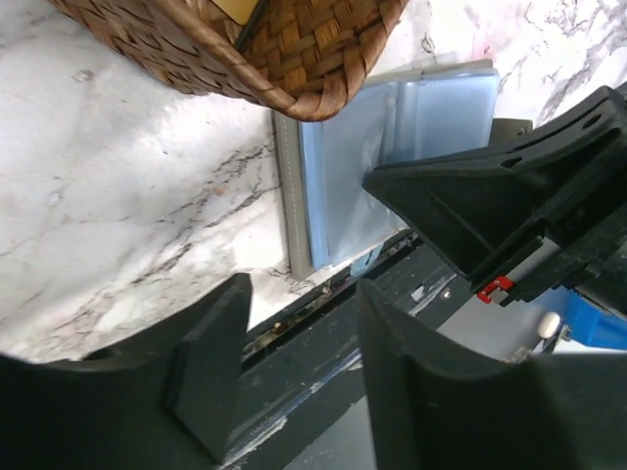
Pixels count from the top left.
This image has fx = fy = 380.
**Tell me if the point at x=526, y=105 is beyond 0.18 metres from the camera. Return a boolean.**
True

**At what distance from the camera does the point at x=91, y=97 appear? I need it in metres. No need to be exact. Leave out the unit.**
0.13

**Range to the point at x=236, y=257? I need it in metres. No need to be exact. Leave out the unit.**
0.20

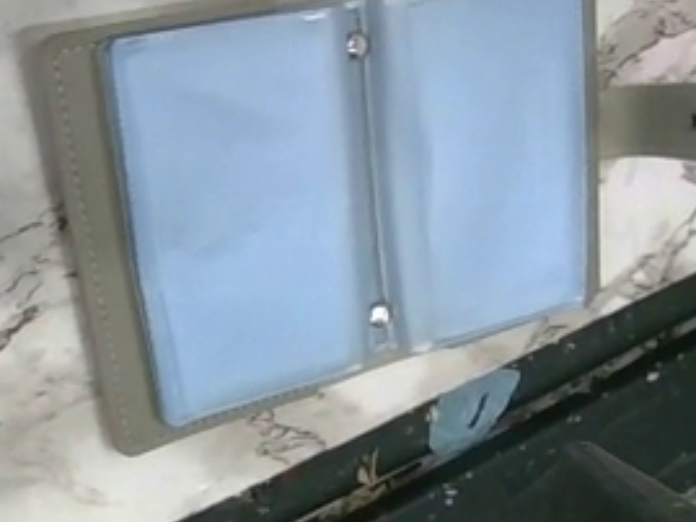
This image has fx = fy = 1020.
**Tell me if the point at x=99, y=179 is beyond 0.5 metres from the camera. Return a boolean.**
False

**At what distance from the camera does the point at x=567, y=52 appear? I need it in metres. No need to be exact. Leave out the unit.**
0.28

**Range to the point at x=604, y=135? I need it in metres. No need to be exact. Leave out the unit.**
0.32

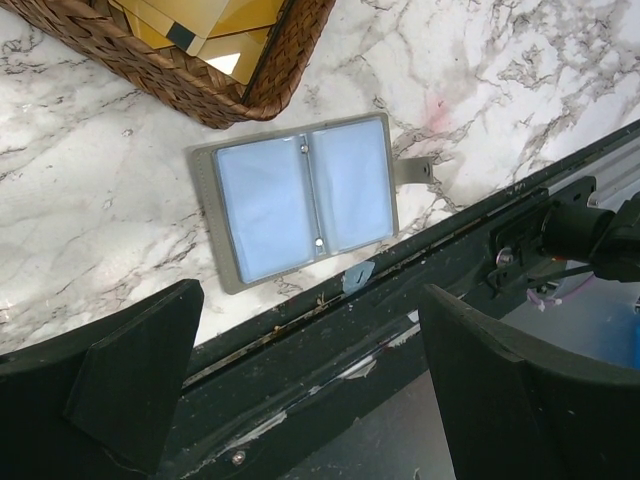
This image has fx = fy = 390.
**Tell me if the point at x=589, y=349 is beyond 0.3 metres from the camera. Return a boolean.**
True

**At what distance from the camera does the point at x=485, y=173 appear? I need it in metres. No need to be exact. Leave out the unit.**
0.40

**Range to the point at x=430, y=136? I need it in metres. No need to be exact. Leave out the unit.**
0.35

